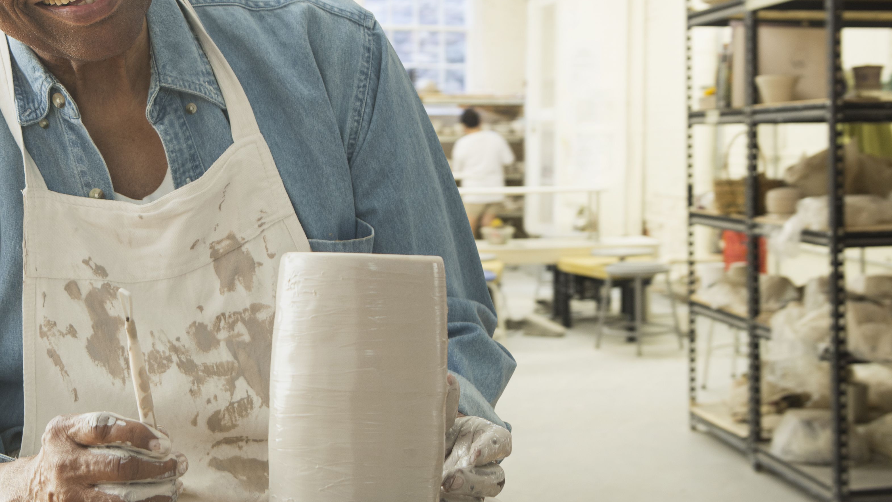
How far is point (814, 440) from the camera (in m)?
3.90
